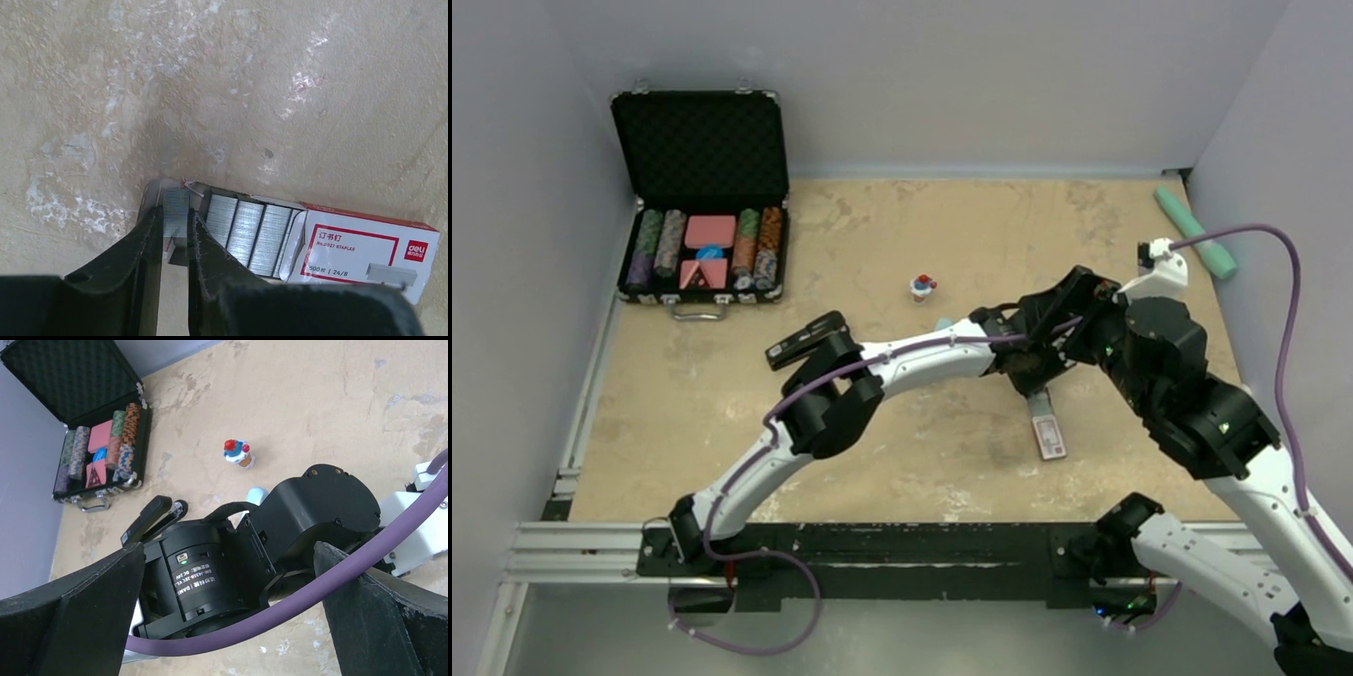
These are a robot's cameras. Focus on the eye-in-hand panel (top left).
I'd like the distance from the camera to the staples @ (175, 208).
around 0.15 meters
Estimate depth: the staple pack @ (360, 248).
around 0.15 meters
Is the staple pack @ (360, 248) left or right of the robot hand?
right
